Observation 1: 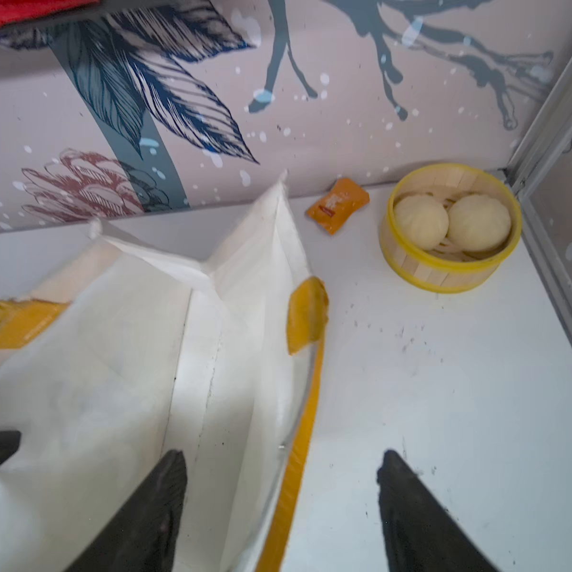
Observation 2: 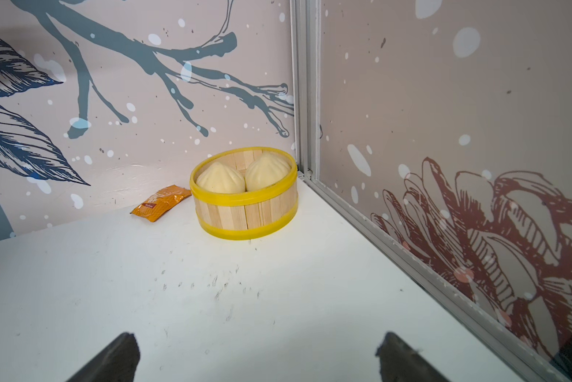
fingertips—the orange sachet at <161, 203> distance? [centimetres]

37.3 cm.

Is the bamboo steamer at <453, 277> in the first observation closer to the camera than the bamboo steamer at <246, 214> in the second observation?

No.

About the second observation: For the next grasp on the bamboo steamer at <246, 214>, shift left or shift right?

Left.

